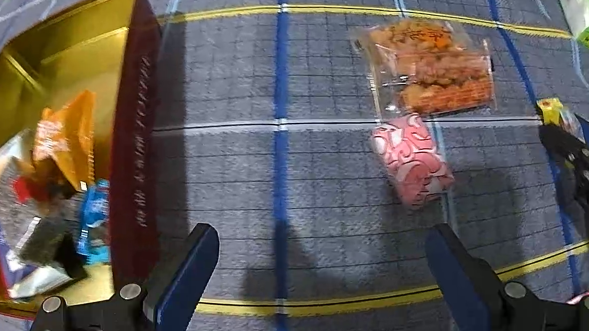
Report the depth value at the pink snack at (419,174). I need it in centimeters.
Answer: approximately 16.3 cm
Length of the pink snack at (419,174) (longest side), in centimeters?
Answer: approximately 5.2 cm
